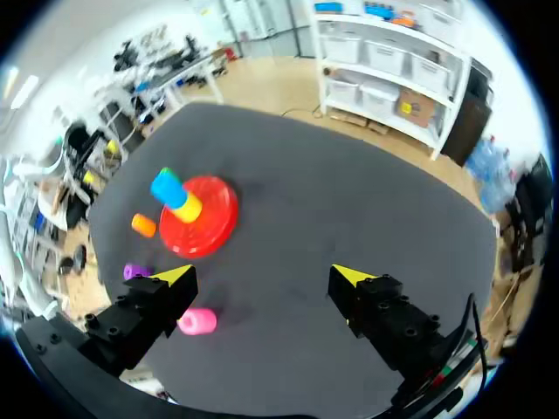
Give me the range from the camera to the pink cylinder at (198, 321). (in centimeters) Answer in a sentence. Looking through the camera, the pink cylinder at (198, 321) is about 20.2 cm away.
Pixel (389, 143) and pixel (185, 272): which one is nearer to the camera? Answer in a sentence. Comparing pixel (389, 143) and pixel (185, 272), the smaller distance from the camera belongs to pixel (185, 272).
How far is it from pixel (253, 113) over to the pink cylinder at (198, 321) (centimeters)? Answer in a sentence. The direct distance between pixel (253, 113) and the pink cylinder at (198, 321) works out to 52.2 cm.
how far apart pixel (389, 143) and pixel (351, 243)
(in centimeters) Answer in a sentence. Pixel (351, 243) lies at a distance from pixel (389, 143) of about 143.5 cm.
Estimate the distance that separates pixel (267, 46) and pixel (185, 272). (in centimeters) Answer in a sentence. The distance separating pixel (267, 46) and pixel (185, 272) is roughly 432.1 cm.
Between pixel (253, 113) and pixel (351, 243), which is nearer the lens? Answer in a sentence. Measured from the camera, the closer of pixel (351, 243) and pixel (253, 113) is pixel (351, 243).
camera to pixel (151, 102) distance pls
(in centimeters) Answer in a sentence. The distance from the camera to pixel (151, 102) is 262.0 cm.
